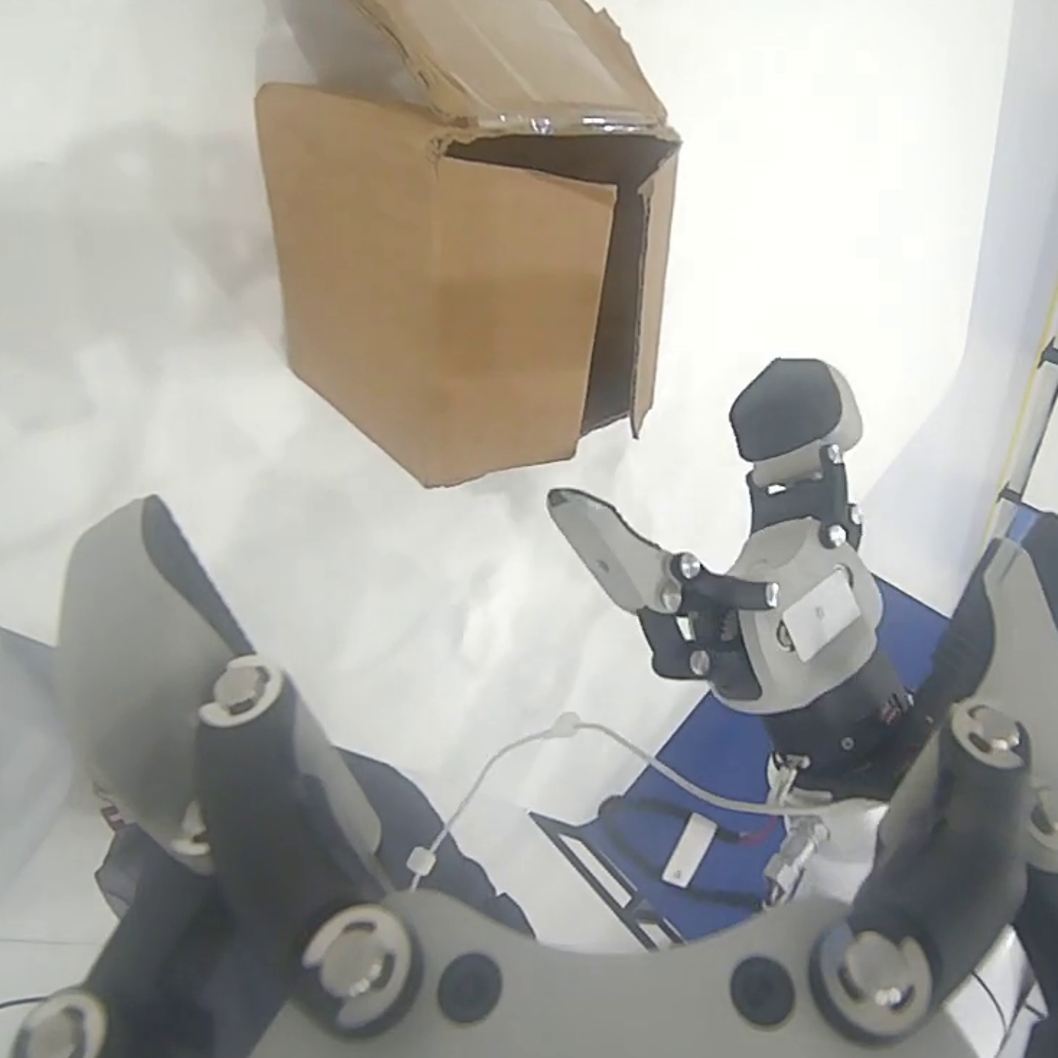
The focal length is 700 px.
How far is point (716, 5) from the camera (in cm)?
26.4
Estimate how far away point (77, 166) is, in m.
0.154
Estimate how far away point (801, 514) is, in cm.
27.6
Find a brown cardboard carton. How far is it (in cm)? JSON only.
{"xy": [471, 250], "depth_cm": 14.7}
